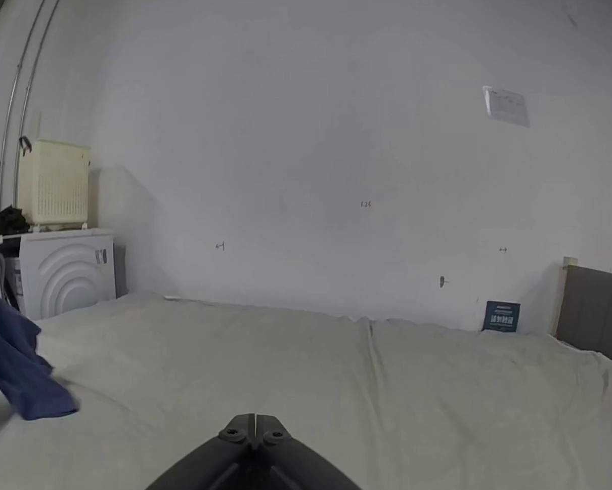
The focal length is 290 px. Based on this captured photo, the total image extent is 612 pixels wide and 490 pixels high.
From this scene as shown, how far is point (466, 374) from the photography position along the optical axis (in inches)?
24.40

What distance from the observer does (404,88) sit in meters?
1.122

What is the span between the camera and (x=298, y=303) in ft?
4.044

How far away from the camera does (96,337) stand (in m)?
0.655

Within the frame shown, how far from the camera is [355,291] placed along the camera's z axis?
1.186 m

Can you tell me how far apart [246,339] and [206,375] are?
24.8 cm

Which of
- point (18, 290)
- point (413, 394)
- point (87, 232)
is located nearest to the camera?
point (413, 394)

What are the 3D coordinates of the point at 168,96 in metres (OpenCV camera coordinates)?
(-0.706, -0.848, 1.345)

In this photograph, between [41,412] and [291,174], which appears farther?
[291,174]

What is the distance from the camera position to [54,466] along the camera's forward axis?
0.656 feet

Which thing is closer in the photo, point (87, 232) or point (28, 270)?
point (28, 270)

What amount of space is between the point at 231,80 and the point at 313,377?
4.460 ft

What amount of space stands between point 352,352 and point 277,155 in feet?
2.884

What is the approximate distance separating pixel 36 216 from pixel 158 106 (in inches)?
34.60

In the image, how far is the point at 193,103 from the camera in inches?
51.75

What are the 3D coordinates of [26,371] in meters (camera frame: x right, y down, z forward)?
(-0.474, 0.201, 0.292)

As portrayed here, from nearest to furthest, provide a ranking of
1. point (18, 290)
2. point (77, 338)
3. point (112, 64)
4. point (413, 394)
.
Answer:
point (413, 394) → point (77, 338) → point (18, 290) → point (112, 64)

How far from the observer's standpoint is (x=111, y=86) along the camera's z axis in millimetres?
1437

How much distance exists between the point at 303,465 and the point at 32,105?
251.1cm

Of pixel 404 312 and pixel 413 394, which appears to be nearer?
pixel 413 394

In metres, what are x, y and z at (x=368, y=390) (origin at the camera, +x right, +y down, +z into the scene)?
(0.142, 0.296, 0.544)

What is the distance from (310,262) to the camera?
4.008 feet

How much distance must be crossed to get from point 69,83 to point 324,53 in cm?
197.4
